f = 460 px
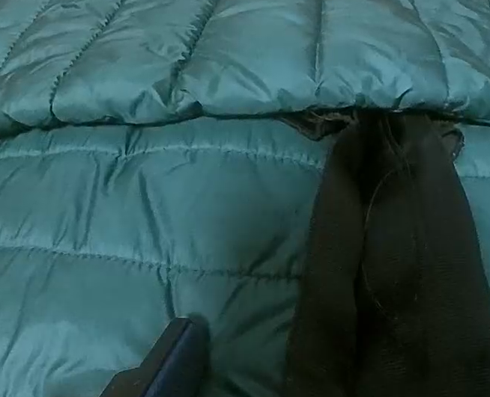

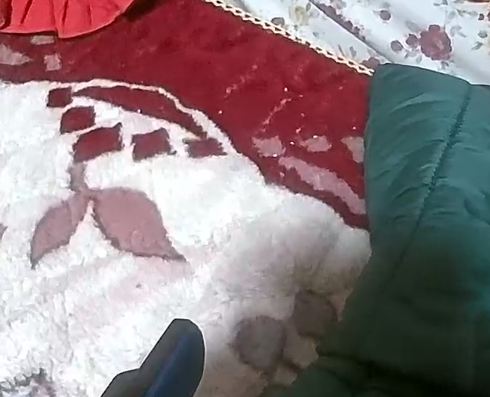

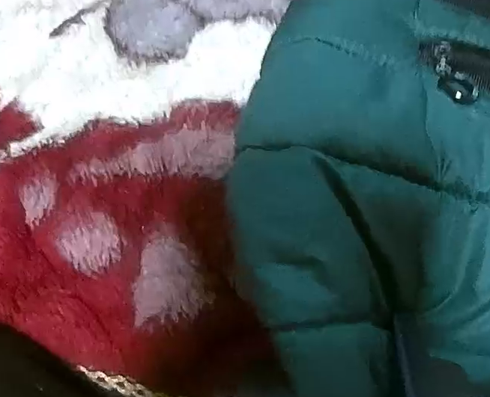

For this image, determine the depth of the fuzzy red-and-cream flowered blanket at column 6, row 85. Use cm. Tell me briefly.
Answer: Around 17.1 cm.
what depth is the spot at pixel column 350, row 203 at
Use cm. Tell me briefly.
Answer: It's roughly 11.2 cm from the lens.
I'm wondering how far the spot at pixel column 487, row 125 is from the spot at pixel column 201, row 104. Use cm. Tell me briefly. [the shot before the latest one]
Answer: Roughly 16.8 cm in a straight line.
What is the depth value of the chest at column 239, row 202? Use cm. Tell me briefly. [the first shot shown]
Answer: That's 14.2 cm.
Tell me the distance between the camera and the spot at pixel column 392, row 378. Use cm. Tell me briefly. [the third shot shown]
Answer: Looks like 9.2 cm.
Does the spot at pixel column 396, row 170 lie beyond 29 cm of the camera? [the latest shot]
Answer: nope
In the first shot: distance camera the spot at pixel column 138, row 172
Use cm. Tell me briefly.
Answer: It's 15.4 cm away.
